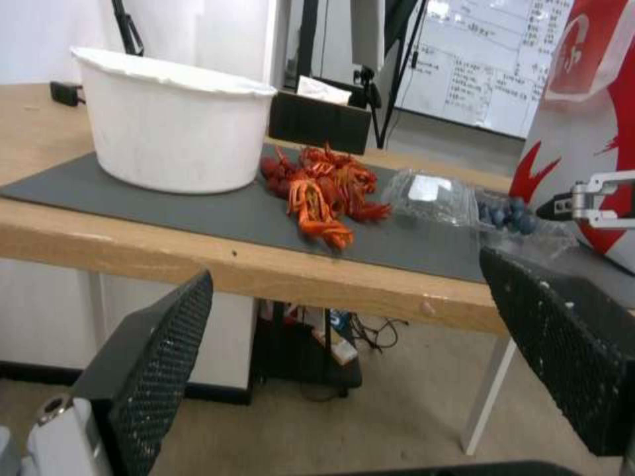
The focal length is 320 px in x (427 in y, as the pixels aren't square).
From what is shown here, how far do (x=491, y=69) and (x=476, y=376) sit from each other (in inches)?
76.57

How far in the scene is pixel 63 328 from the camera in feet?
3.281

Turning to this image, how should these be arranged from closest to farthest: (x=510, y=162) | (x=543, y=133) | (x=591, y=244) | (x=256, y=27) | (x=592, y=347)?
(x=592, y=347) < (x=591, y=244) < (x=543, y=133) < (x=256, y=27) < (x=510, y=162)

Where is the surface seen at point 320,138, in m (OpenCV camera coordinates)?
(0.011, -0.176, 0.730)

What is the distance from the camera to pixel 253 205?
355 millimetres

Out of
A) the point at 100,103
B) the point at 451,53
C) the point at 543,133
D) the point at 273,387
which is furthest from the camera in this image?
the point at 451,53

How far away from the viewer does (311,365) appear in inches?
48.46

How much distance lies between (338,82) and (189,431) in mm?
2160

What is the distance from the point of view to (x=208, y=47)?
2.553 ft

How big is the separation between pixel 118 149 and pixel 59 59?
68.9 centimetres

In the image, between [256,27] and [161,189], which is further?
[256,27]

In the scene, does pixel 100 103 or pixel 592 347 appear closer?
pixel 592 347

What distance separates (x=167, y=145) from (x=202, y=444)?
0.893 meters

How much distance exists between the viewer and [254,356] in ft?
3.954

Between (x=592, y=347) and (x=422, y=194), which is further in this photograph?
(x=422, y=194)

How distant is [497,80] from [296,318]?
7.601 ft

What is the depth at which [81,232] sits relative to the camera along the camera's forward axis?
24.5cm

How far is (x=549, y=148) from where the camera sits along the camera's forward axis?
0.554 meters

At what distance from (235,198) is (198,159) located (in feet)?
0.169

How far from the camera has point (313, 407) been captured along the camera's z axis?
1.177 meters

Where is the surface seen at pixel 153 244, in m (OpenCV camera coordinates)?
(-0.128, 0.002, 0.253)

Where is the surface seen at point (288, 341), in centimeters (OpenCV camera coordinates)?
(-10.8, 30.3, 129.9)

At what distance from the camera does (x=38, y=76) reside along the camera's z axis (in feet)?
2.592
